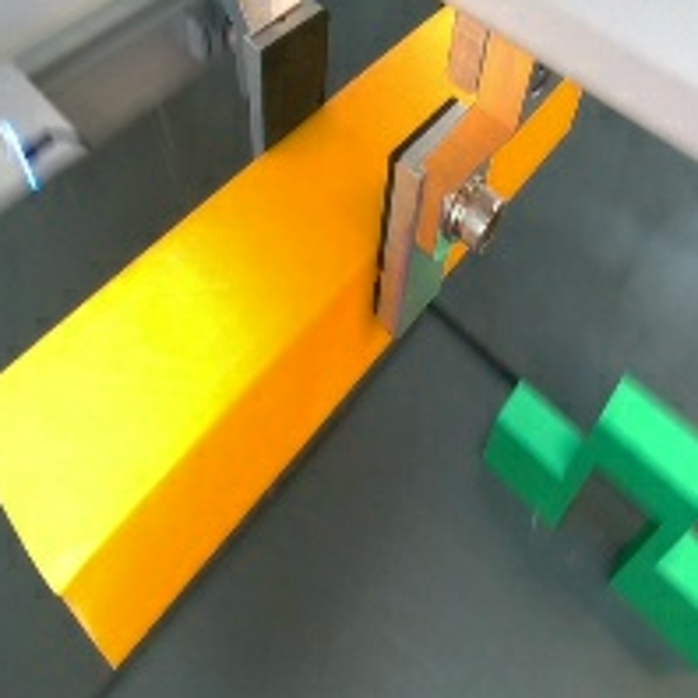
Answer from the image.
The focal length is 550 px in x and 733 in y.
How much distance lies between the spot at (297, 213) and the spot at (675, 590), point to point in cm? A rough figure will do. About 31 centimeters
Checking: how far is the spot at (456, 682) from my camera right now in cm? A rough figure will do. About 34 centimeters
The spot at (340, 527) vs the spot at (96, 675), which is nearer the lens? The spot at (96, 675)
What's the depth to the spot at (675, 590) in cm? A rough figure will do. About 34 centimeters
